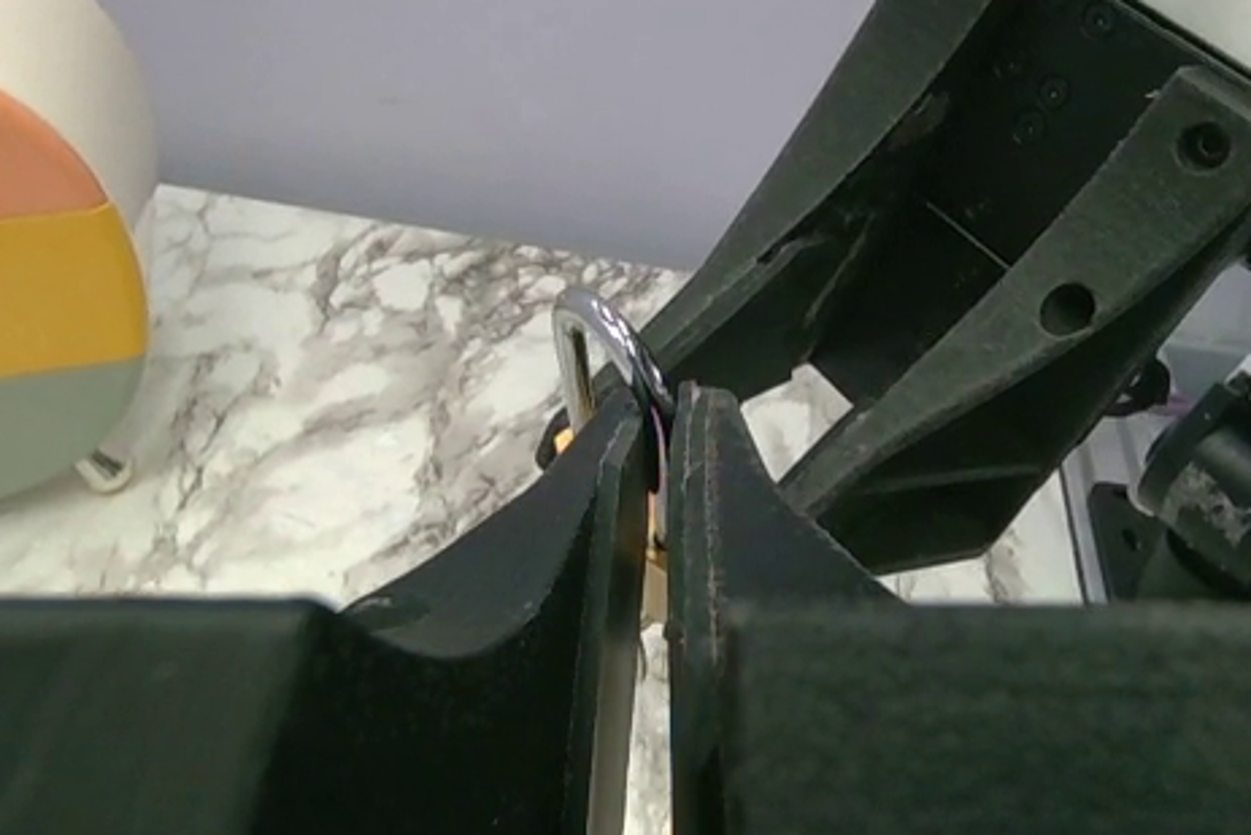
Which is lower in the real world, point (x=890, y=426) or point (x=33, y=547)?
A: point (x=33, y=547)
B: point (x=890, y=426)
A: point (x=33, y=547)

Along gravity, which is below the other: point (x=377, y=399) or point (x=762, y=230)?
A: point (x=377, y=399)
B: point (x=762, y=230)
A: point (x=377, y=399)

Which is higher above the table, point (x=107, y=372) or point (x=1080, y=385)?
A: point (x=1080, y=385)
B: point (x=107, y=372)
A: point (x=1080, y=385)

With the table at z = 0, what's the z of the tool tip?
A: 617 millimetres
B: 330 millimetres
B: 330 millimetres

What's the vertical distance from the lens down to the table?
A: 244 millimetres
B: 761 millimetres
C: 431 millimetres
C: 431 millimetres

